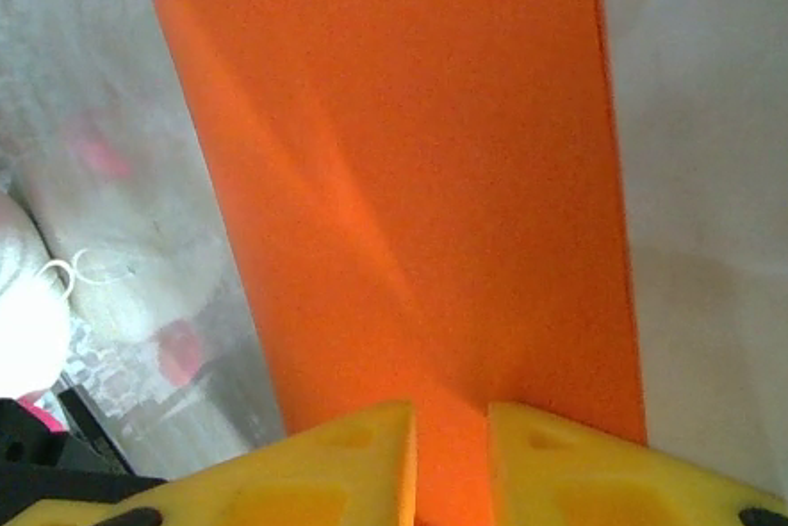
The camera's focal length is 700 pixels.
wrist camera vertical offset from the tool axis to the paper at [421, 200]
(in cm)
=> 3.1 cm up
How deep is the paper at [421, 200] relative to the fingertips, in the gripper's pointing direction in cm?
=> 0.9 cm
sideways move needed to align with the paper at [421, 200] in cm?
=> 0.5 cm to the left
